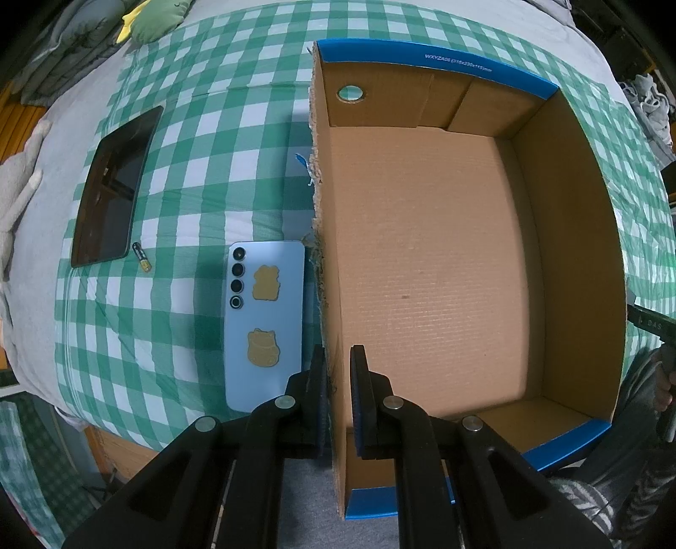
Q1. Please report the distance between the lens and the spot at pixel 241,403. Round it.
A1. Roughly 22cm.

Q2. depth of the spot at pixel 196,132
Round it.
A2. That's 24cm.

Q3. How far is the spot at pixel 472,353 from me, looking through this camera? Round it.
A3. The camera is 21cm from the spot at pixel 472,353.

